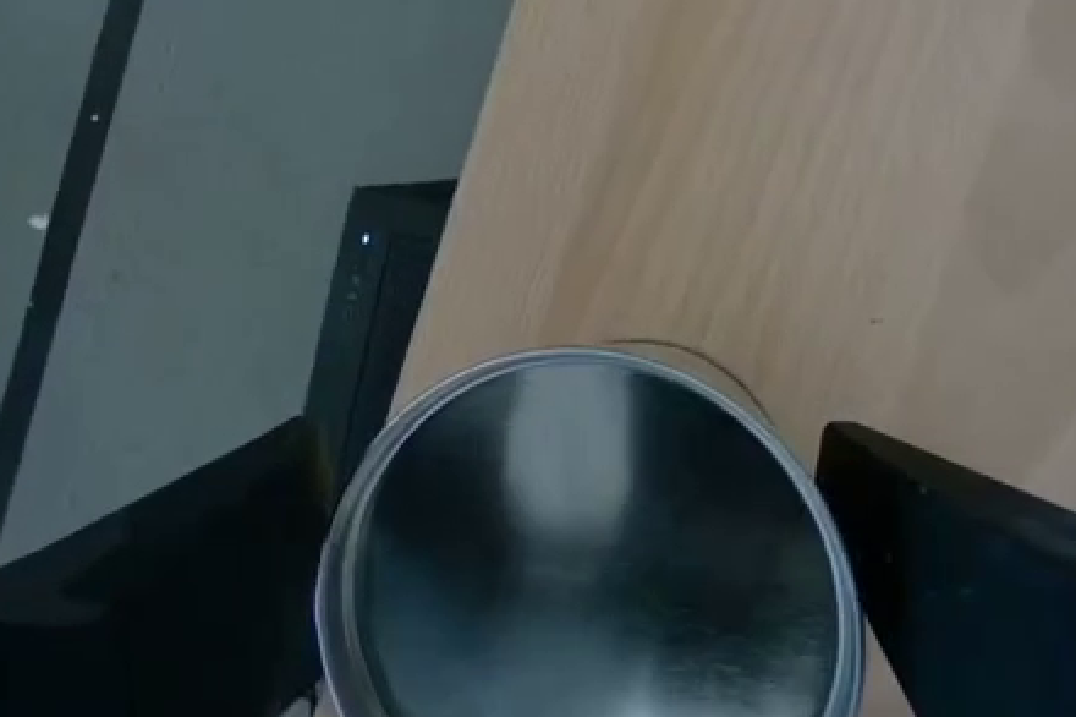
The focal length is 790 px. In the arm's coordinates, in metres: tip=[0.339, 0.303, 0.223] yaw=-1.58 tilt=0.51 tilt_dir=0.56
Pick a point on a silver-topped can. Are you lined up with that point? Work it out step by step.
Silver-topped can: at (588, 559)
Where the gripper would land: (594, 463)
Gap right in the picture: about 0.002 m
Gap up in the picture: about -0.011 m
Picture right, in the arm's axes = (cos(yaw), sin(yaw)) = (cos(-1.58), sin(-1.58)) = (-0.009, -1.000)
Picture up, in the arm's axes = (-sin(yaw), cos(yaw)) = (1.000, -0.009)
Move = gap right * picture right + gap up * picture up = 0.002 * (-0.009, -1.000) + (-0.011) * (1.000, -0.009) = (-0.011, -0.002) m
Goal = tip + move = (0.339, 0.303) + (-0.011, -0.002) = (0.328, 0.301) m
Distance to move = sqrt((-0.011)^2 + (-0.002)^2) = 0.011 m
Lined up (within 0.02 m)? 0.011 < 0.02, so yes
